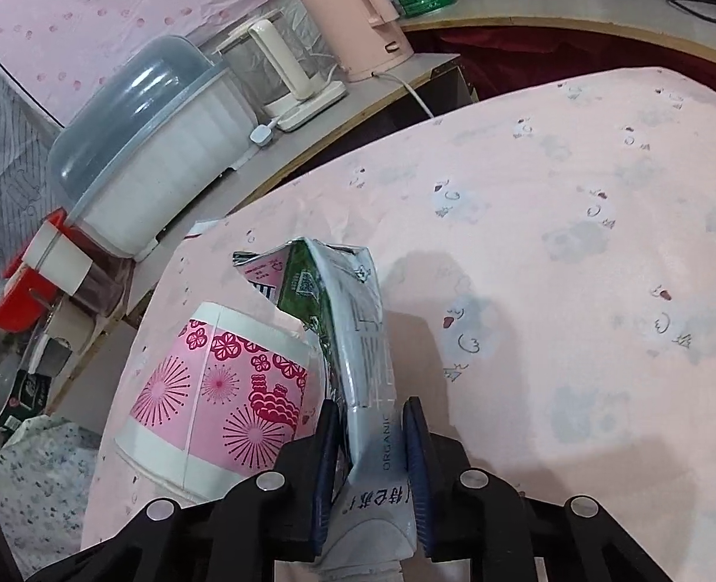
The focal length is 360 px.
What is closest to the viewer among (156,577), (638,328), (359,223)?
(156,577)

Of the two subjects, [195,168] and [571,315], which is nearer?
[571,315]

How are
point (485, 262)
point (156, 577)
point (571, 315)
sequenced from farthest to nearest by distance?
point (485, 262) > point (571, 315) > point (156, 577)

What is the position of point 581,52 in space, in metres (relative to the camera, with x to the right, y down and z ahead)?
(0.296, -0.335, 0.348)

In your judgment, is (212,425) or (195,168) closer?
(212,425)

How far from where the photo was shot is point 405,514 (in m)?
0.096

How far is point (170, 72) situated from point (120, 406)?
550 mm

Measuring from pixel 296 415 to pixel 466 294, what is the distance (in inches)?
4.05

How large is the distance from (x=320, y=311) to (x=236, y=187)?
505mm

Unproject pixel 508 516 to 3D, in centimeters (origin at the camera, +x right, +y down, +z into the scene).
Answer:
(3.0, 4.5, 5.8)

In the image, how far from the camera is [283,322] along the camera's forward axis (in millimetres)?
245

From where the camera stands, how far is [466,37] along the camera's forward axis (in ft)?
1.661

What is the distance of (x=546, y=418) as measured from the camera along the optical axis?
0.410 ft

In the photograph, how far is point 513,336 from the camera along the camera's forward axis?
0.507 feet

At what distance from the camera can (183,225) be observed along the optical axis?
0.590 meters

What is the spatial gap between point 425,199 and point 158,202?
51.6cm

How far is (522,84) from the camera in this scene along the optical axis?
0.543 meters

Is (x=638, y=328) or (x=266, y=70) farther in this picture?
(x=266, y=70)

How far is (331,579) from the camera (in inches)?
3.31

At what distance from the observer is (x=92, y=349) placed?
0.536 meters

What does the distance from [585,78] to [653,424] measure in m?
0.305

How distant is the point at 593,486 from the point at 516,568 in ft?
0.273

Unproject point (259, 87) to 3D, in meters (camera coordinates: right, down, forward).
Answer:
(-0.188, -0.390, 0.603)
